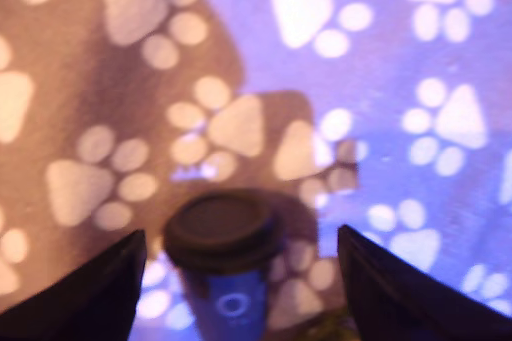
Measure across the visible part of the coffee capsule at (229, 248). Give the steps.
Real size ≈ 4.6 cm
Opposite edges: (205, 193), (264, 330)
Apparent size = sqrt((264 - 205)^2 + (330 - 193)^2) = 149 px
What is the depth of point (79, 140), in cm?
13.7
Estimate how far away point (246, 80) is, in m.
0.144
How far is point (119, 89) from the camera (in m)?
0.137
